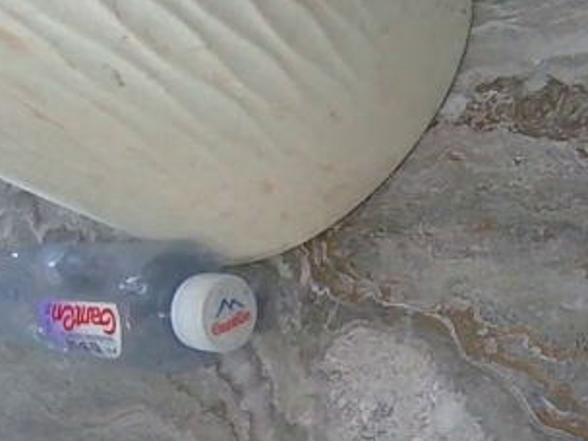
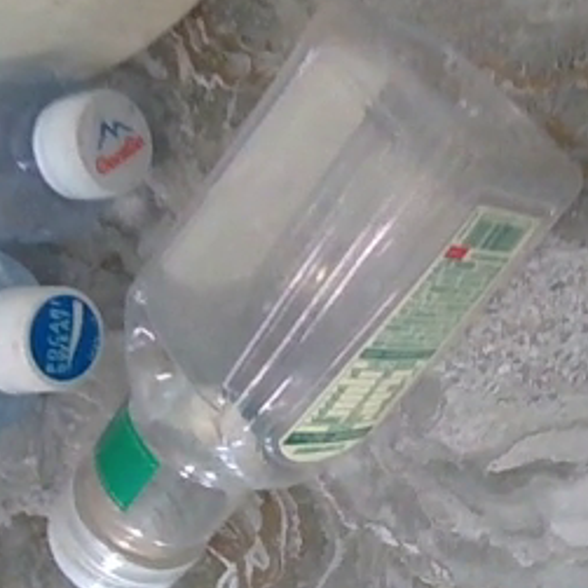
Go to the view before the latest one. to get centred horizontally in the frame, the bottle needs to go right.
